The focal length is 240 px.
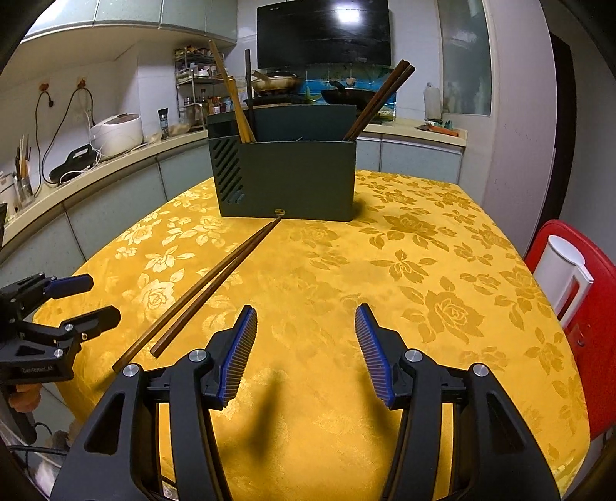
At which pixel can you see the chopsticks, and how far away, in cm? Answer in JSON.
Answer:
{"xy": [204, 293], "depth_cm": 21.6}

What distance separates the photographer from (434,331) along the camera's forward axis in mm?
169

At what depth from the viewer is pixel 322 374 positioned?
5.80 inches

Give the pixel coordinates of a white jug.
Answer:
[562, 269]

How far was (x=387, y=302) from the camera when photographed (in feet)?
0.662

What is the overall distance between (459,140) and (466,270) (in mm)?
888

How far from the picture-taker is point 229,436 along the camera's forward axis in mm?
107

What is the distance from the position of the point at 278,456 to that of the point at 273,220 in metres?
0.297

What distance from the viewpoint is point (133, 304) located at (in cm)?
19.8

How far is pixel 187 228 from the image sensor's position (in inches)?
13.19

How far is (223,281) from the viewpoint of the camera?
9.08 inches

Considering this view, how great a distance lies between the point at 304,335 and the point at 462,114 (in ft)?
3.917

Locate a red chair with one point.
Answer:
(601, 293)

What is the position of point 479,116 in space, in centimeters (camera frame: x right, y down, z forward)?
(66.9, -52.9, 61.6)

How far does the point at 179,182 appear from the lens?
35.30 inches

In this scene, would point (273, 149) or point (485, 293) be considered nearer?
point (485, 293)

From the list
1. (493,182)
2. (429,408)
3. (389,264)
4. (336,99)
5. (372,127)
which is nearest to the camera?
(429,408)

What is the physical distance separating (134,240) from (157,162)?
62.1 cm

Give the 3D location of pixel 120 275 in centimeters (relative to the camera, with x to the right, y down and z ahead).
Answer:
(-24.1, 2.9, 23.8)

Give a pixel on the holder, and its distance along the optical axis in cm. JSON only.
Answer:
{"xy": [285, 177], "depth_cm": 31.2}

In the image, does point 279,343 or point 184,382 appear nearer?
point 184,382
